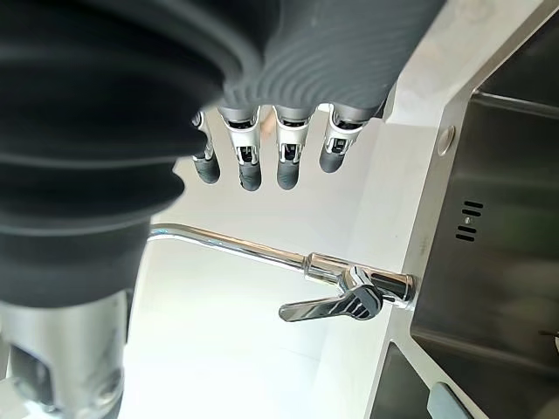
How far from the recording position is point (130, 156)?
2.09 inches

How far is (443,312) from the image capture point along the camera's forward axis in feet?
1.022

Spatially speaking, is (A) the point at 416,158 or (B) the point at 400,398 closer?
(B) the point at 400,398

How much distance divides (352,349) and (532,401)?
0.360 meters

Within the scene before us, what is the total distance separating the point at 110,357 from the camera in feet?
0.229

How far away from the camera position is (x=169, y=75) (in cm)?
5.4

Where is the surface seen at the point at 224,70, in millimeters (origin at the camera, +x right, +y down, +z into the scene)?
(-10, -36, 64)

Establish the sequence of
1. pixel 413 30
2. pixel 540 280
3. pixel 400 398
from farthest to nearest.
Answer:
pixel 400 398 → pixel 540 280 → pixel 413 30

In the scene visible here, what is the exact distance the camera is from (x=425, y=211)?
1.145 feet

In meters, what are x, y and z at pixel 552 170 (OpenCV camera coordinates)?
(0.308, -0.058, 0.292)

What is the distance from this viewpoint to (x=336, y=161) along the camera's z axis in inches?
6.42

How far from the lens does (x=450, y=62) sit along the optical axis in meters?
0.422

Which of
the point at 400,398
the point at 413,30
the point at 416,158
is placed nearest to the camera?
the point at 413,30

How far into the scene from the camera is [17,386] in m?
0.061

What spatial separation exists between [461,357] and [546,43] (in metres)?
0.306

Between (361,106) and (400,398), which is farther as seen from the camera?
(400,398)

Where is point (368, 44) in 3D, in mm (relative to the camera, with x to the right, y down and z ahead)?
(24, -43, 65)

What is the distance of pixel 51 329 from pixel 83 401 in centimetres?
2.3

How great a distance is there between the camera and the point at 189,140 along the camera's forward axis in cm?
6.5

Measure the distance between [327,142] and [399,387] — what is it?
13.98 inches

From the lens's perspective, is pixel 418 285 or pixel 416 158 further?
pixel 416 158

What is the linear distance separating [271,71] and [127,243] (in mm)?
56
